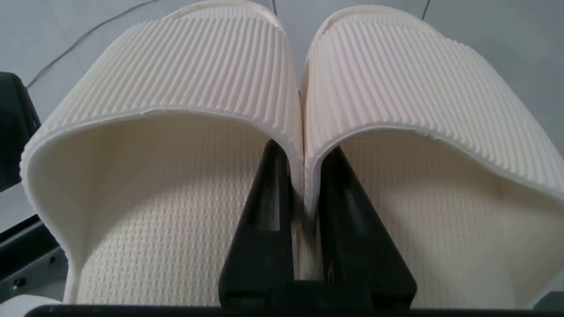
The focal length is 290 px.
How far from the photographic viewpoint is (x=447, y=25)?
355 millimetres

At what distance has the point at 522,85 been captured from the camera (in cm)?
30.3
